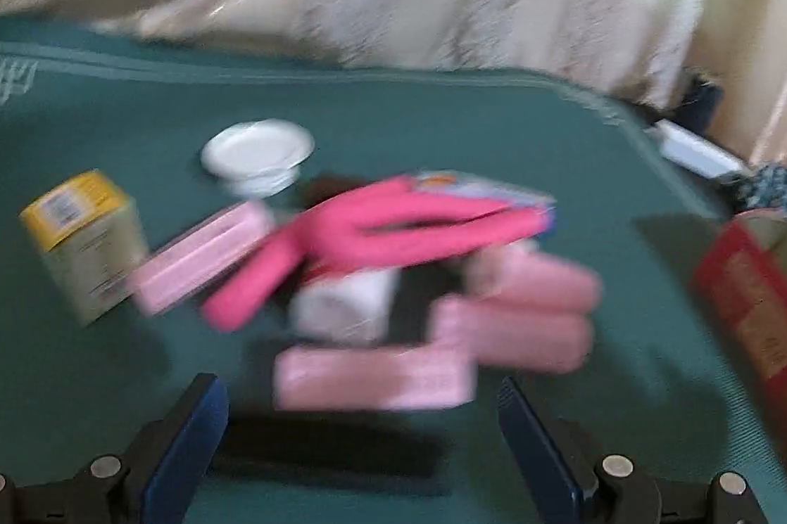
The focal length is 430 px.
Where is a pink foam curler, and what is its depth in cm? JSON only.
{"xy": [497, 334], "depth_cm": 17.8}
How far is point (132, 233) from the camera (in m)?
0.181
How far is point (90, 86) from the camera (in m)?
0.333
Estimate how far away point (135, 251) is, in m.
0.187
